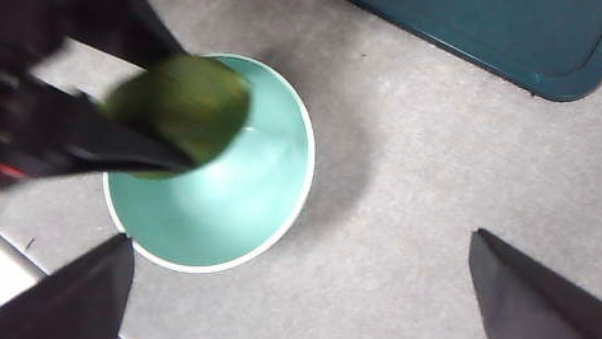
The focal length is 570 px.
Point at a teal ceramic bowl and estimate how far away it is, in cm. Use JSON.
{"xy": [208, 218], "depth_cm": 34.6}
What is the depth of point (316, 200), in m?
0.34
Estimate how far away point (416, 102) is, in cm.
35.0
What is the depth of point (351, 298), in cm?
32.5
